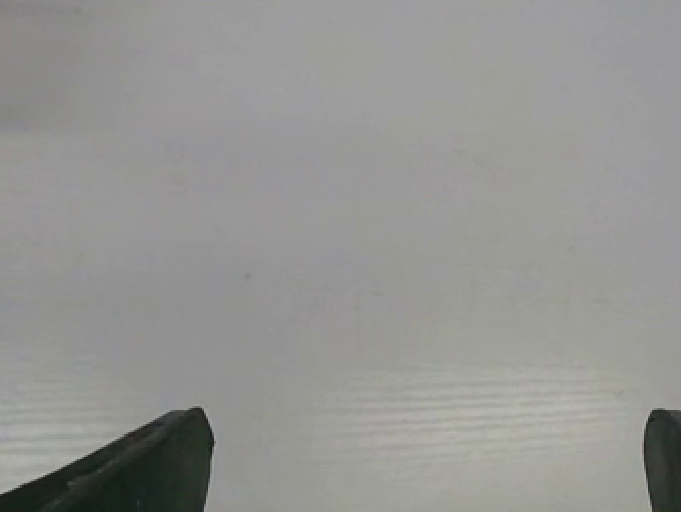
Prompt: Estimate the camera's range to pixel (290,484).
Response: 301 mm

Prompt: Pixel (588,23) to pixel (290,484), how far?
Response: 273 mm

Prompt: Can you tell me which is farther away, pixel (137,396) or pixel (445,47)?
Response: pixel (445,47)

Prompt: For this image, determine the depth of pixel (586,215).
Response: 372 mm

